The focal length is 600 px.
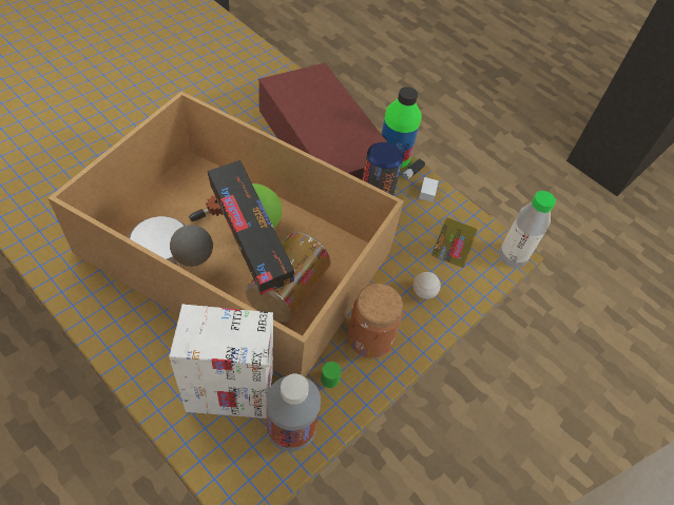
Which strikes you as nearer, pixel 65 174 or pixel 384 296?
pixel 384 296

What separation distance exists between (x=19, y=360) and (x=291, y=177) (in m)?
1.027

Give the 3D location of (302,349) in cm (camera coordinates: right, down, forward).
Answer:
(-4.0, 11.3, 69.8)

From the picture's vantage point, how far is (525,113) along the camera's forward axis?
90.11 inches

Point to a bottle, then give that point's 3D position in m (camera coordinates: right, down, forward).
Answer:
(403,122), at (0.106, -0.207, 0.947)

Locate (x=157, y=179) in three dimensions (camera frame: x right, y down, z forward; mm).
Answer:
(-283, -115, 956)

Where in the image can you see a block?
(428, 189)

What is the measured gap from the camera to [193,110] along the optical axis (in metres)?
0.919

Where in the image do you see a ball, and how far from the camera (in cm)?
[426, 285], 84.6 cm

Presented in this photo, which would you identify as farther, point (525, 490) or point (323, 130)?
point (525, 490)

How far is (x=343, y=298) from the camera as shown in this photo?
766 millimetres

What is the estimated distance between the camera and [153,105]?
41.79 inches

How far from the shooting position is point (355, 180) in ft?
2.749

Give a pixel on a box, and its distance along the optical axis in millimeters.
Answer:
[319, 117], 979 millimeters

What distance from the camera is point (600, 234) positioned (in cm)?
195.5

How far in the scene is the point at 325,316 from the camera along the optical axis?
0.719 m

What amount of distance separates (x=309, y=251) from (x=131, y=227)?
28.3 centimetres

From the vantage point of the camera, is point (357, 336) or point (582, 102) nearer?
point (357, 336)

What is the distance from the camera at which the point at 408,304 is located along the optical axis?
2.845 ft

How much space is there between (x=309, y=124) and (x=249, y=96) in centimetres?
19.4

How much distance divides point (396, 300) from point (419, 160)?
359mm
